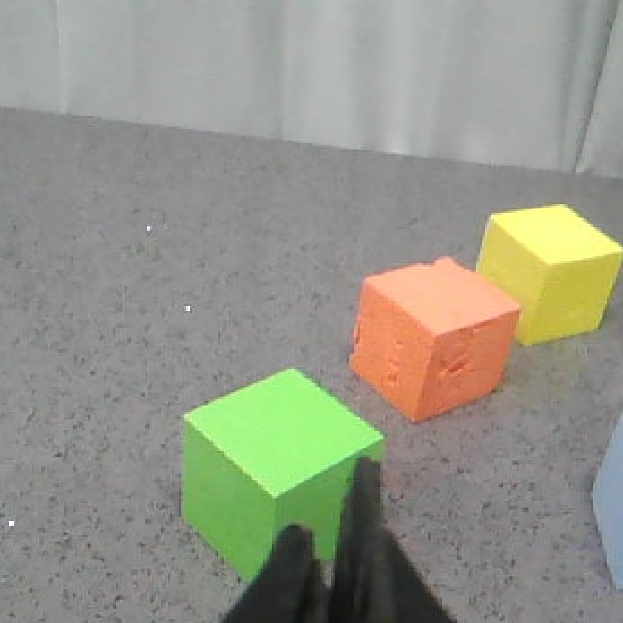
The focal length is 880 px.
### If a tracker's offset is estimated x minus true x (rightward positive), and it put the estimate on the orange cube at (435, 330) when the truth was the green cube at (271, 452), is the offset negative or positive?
Positive.

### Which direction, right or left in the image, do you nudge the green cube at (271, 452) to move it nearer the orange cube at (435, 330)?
Right.

